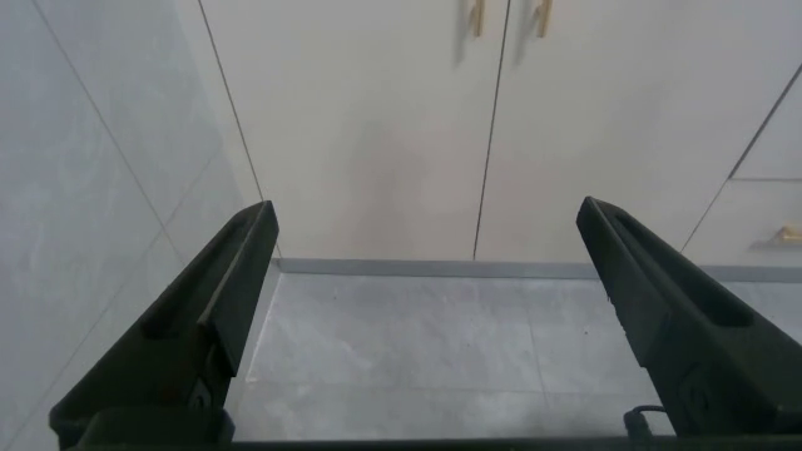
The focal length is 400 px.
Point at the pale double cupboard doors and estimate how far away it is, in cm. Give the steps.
Position in the image: (375, 125)
Endpoints: (243, 130), (755, 130)
Apparent size = 755 - 243 = 512 px
Real size ≈ 83.9 cm
Depth = focal length · real size / apparent size = 400 · 83.9 / 512 = 65.5 cm
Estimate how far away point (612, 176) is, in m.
0.704
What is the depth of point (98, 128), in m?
0.423
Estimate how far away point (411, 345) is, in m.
0.833
